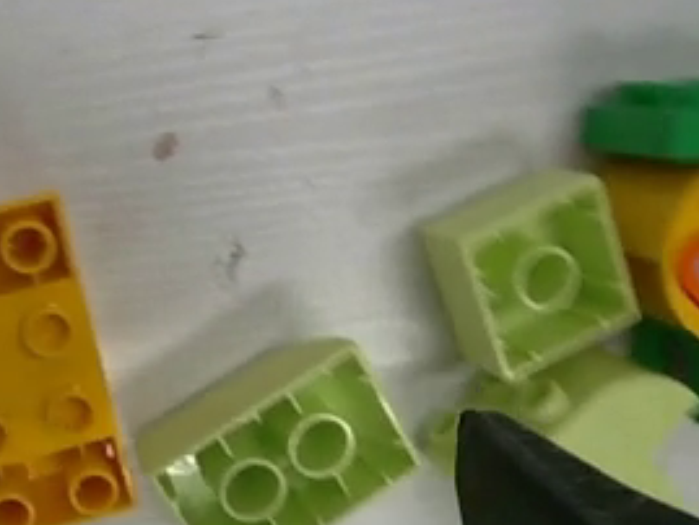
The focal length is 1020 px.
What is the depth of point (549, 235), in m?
0.206
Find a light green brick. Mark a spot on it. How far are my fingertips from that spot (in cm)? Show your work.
Where the fingertips would meet: at (172, 435), depth ≈ 14.9 cm
Light green brick: at (276, 450), depth ≈ 20.1 cm
Ahead = object depth − fingertip depth = 20.1 − 14.9 = 5.2 cm
Right of the fingertips ≈ 1.9 cm
Down from the fingertips ≈ 0.9 cm
Distance = √(ahead² + right² + down²) = √(5.2² + 1.9² + 0.9²) = 5.6 cm
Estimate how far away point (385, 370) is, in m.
0.223
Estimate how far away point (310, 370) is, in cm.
19.6
